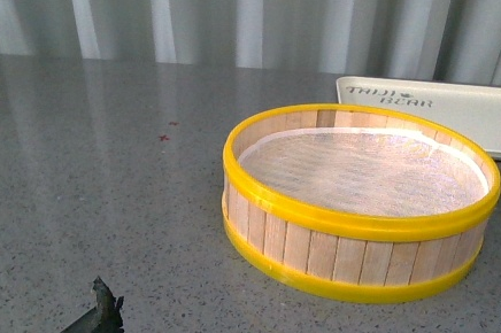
forward gap from the gripper tips along the tool axis to the basket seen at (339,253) (mm) ... 167
the basket left or right of hand ... right
